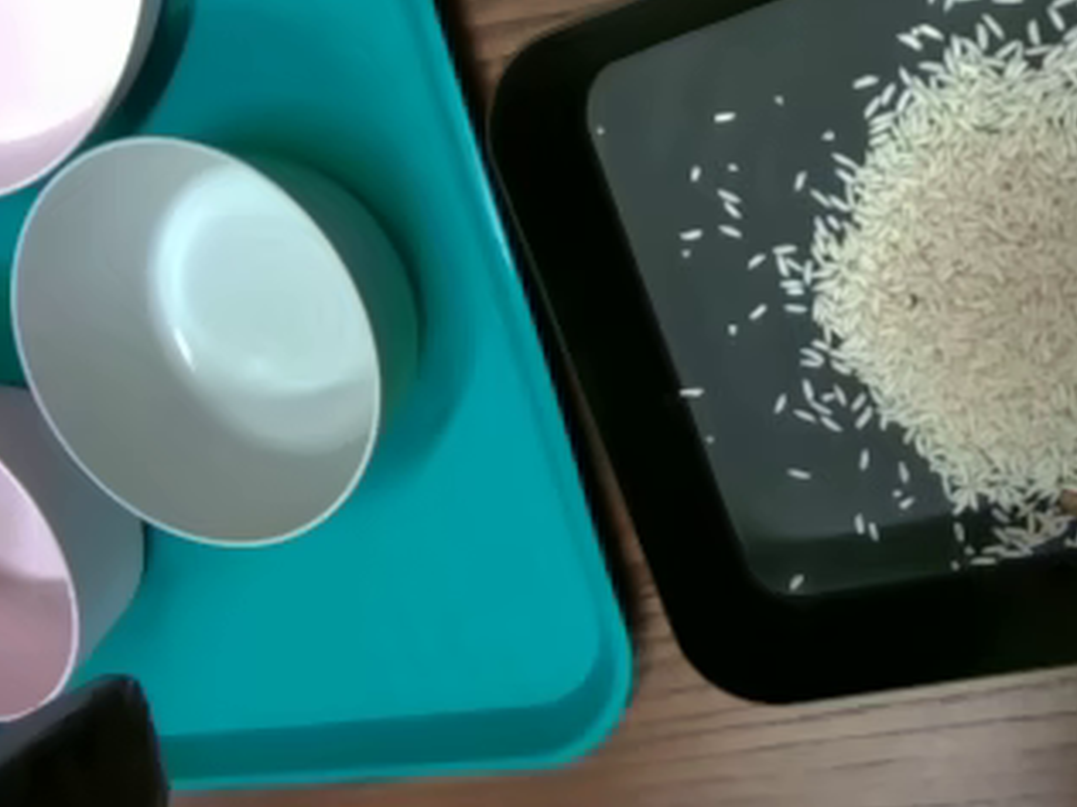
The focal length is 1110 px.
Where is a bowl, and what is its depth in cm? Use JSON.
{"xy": [210, 292], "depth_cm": 35.4}
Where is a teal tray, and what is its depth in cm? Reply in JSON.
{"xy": [388, 647], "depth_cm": 38.6}
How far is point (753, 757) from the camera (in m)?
0.36
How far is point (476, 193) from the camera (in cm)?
32.3
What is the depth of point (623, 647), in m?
0.34
